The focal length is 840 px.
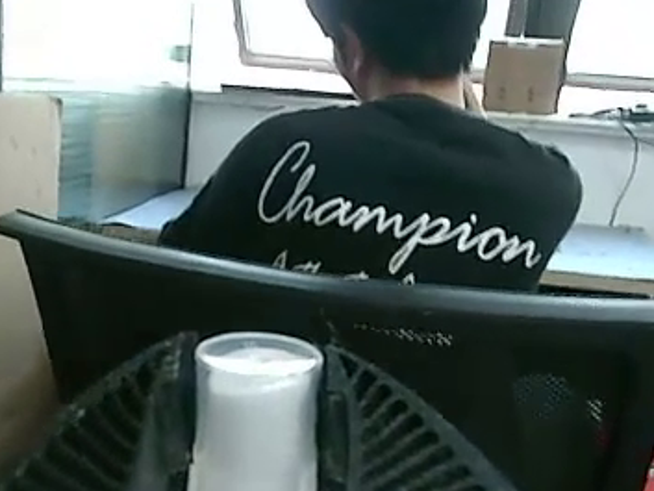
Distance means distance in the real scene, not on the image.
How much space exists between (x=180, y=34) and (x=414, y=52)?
3.309 ft

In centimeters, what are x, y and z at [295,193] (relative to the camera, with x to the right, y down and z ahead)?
(-3.0, -4.9, 79.8)

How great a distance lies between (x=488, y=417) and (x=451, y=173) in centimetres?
31.6

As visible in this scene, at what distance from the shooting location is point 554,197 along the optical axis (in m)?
0.828

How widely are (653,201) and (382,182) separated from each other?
147.1 centimetres

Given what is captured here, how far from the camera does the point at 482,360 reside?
531mm

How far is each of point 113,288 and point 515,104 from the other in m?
1.659

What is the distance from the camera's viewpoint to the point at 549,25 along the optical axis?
2.109 metres

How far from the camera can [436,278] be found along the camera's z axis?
0.792 meters

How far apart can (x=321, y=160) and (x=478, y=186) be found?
15.0 cm

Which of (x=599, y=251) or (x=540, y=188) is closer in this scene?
(x=540, y=188)

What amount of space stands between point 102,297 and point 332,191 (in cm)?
27.7

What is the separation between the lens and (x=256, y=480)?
13.0 cm

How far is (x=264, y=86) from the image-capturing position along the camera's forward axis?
2222 mm

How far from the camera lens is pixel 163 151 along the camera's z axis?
69.47 inches

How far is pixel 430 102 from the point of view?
2.738 ft

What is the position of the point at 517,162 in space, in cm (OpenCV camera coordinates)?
(18.3, -8.1, 82.5)

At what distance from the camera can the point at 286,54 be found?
7.281ft

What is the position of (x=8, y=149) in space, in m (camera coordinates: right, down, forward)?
(-0.401, -0.121, 1.036)
